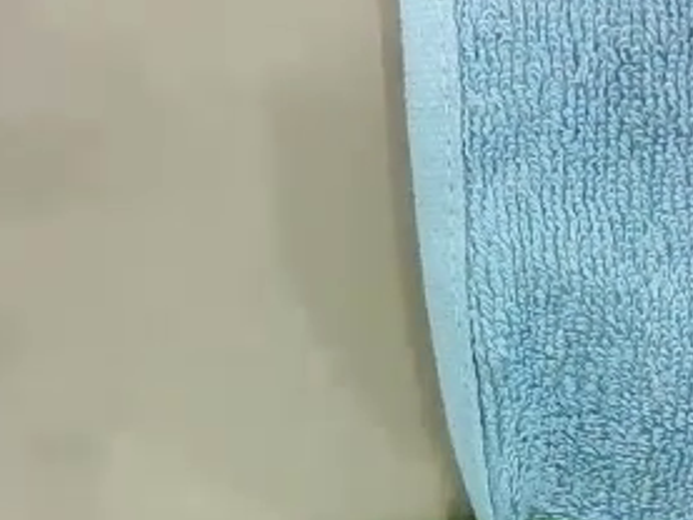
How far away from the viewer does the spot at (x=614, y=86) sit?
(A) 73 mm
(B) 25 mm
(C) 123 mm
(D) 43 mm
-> (C)
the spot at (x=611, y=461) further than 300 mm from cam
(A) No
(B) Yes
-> (A)
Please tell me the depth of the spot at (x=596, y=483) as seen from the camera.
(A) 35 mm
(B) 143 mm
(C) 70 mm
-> (B)
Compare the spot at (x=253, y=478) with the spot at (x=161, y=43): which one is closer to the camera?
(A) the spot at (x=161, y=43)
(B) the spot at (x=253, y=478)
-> (A)
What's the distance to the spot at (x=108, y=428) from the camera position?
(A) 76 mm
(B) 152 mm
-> (B)
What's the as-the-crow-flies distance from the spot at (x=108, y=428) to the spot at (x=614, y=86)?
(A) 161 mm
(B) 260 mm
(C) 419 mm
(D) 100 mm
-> (D)
